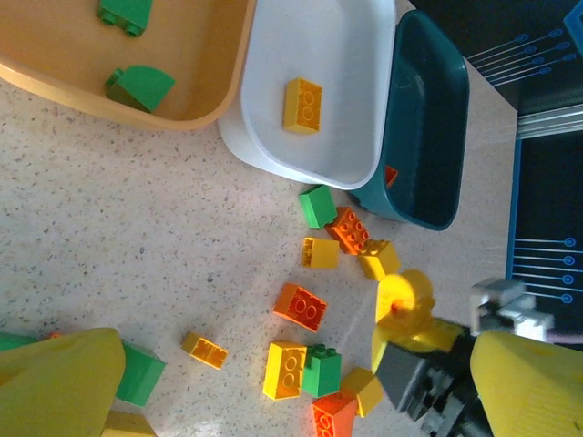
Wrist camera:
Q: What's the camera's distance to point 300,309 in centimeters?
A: 34.9
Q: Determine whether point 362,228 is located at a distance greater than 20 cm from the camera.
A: yes
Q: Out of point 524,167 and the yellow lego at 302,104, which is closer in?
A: yellow lego at 302,104
